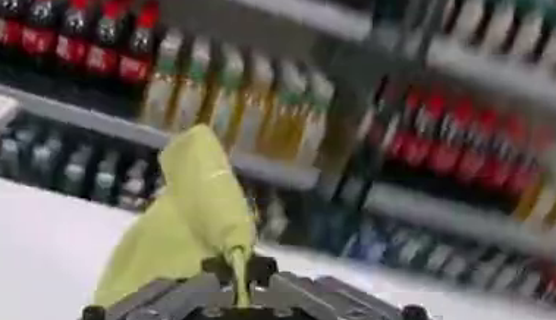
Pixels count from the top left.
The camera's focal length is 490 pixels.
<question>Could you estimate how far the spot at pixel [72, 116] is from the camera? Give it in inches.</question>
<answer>Roughly 39 inches.</answer>
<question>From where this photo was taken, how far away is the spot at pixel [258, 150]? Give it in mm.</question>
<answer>1138 millimetres, roughly.</answer>
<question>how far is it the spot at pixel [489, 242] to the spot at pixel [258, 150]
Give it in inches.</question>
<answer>That's roughly 33 inches.</answer>
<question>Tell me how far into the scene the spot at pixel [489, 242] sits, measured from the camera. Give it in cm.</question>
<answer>Somewhere near 155 centimetres.</answer>
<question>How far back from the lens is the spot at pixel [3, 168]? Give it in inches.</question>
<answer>Around 40 inches.</answer>
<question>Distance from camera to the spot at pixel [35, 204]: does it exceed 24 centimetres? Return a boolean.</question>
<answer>True</answer>
